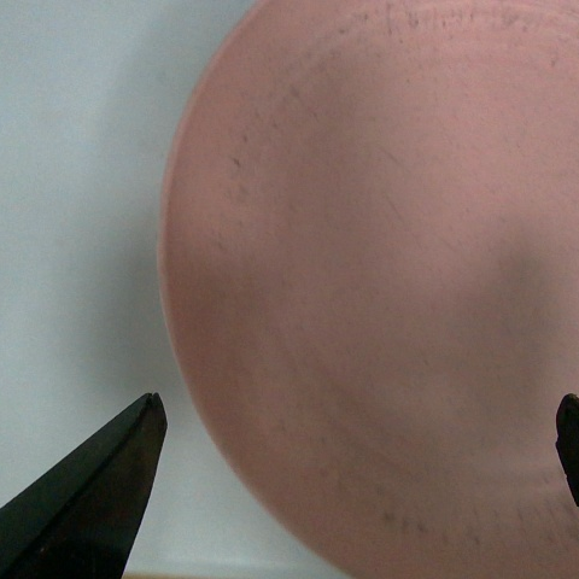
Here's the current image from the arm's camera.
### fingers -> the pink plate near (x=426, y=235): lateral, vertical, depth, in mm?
right: 30; up: 8; forward: 69

